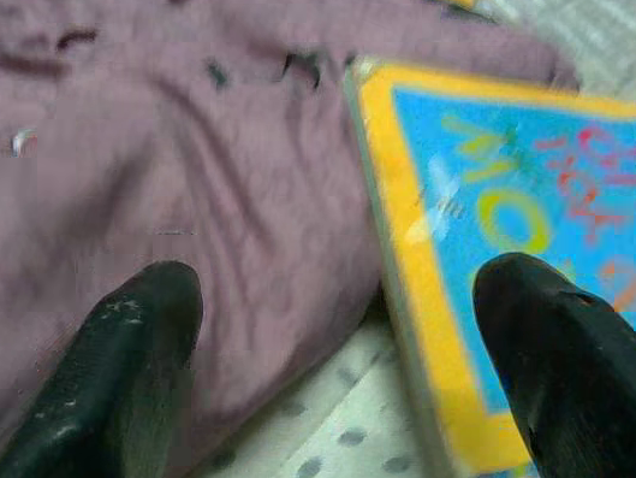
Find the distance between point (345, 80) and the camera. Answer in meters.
0.202 m
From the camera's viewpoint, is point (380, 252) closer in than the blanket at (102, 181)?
no
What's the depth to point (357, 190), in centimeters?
16.6 cm
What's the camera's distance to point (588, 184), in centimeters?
20.9 cm
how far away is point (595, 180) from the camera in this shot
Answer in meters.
0.212 m
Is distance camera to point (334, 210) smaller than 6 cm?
no
